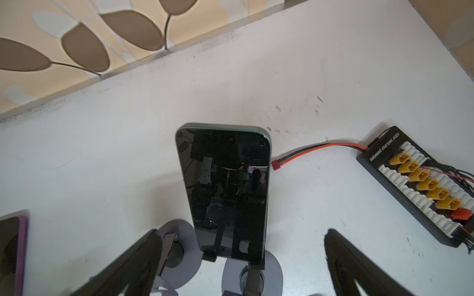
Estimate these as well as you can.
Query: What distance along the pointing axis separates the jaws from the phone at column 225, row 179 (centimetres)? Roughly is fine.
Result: about 5 cm
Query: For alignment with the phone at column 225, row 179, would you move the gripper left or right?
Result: left
